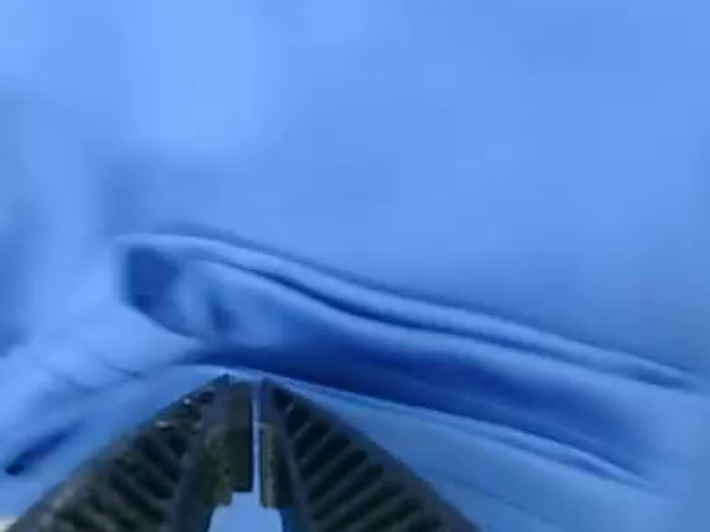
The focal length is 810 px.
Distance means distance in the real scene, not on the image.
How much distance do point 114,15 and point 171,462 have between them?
0.060 m

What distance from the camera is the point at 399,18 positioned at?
0.361 ft

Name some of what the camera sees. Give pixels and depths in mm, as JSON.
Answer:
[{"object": "blue shirt", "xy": [365, 90], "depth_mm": 113}]

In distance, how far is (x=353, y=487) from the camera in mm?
104

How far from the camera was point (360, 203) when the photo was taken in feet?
0.391

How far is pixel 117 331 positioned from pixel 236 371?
0.064 feet

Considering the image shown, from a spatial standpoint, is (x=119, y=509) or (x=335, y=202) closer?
(x=119, y=509)

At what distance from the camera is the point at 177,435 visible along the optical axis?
113 millimetres

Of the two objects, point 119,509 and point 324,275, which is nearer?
point 119,509

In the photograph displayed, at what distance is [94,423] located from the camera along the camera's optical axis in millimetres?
129

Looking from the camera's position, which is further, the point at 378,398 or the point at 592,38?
the point at 378,398

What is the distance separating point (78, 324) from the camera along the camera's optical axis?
122 millimetres

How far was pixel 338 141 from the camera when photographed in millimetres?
116

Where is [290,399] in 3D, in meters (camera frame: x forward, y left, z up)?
(0.122, 0.010, -0.020)

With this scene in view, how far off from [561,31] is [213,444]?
0.242 feet

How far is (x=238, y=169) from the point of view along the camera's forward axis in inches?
4.58

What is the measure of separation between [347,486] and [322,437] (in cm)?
1.1

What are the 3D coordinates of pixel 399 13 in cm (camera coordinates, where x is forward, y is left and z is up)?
(11.0, -0.6, 3.3)
